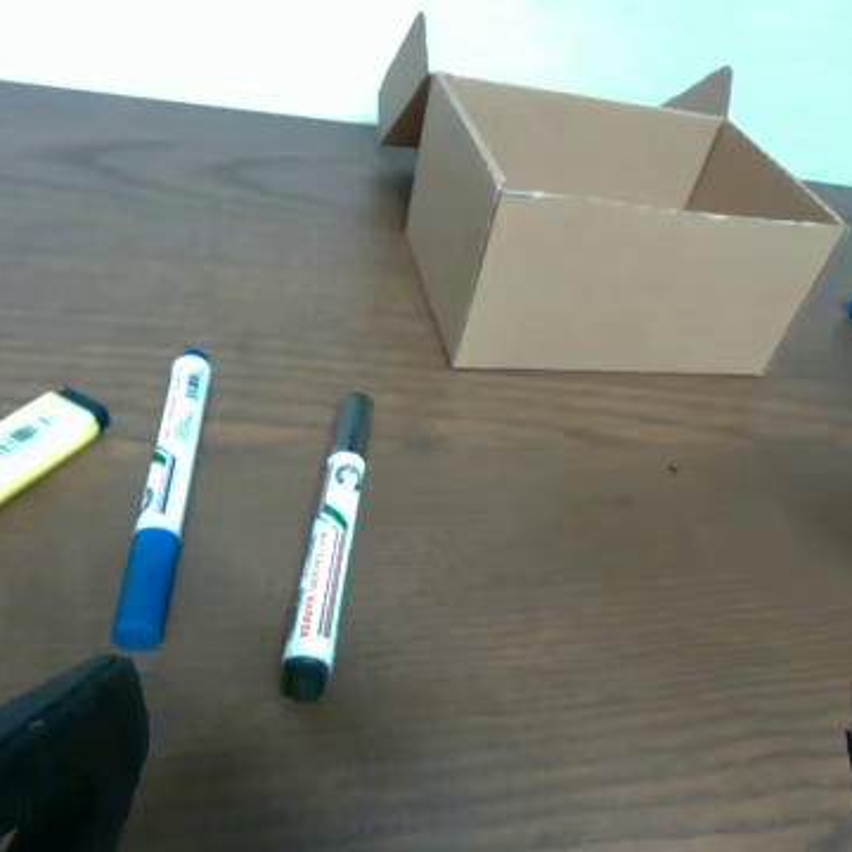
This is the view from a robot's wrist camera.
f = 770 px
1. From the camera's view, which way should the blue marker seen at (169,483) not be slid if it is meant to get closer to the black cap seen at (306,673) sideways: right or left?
left
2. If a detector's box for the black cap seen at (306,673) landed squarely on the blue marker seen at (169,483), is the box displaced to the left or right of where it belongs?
left
